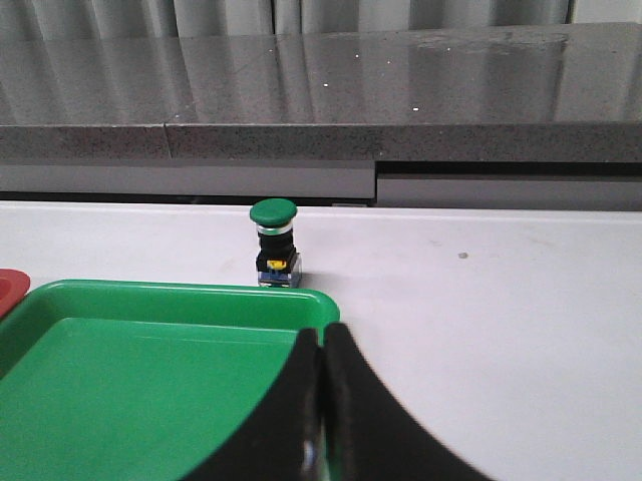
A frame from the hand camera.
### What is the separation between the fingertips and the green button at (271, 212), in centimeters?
27.7

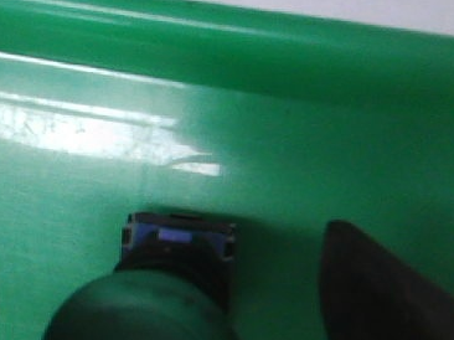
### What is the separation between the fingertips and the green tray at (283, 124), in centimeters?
8.1

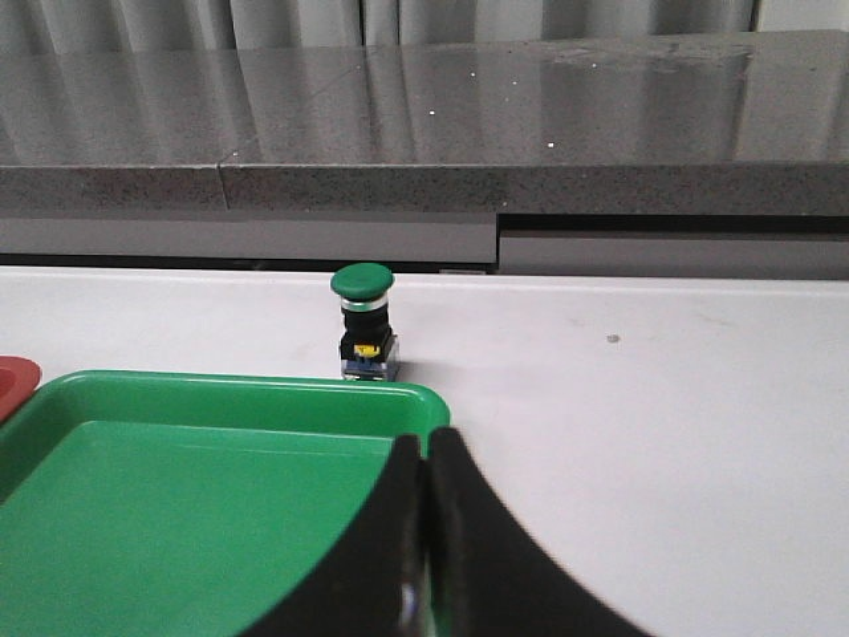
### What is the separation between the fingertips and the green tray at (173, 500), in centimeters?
27.4

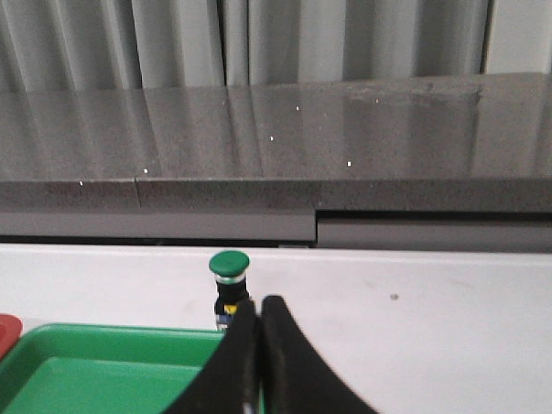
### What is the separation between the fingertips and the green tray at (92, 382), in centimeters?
33.7

